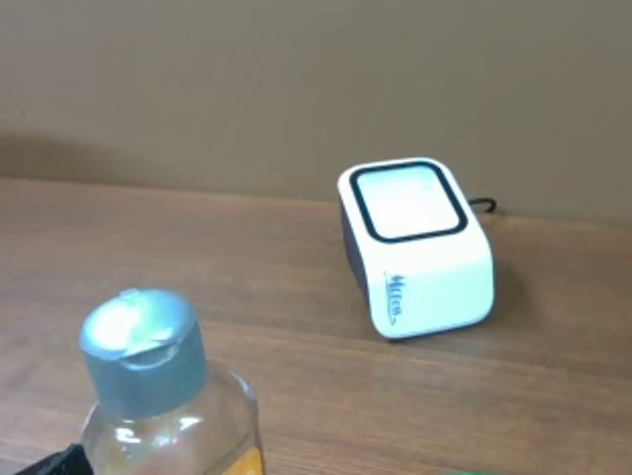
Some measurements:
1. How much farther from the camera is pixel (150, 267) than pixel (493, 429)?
around 230 mm
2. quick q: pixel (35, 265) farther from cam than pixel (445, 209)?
yes
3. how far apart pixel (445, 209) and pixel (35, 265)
around 371 mm
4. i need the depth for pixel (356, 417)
around 383 mm
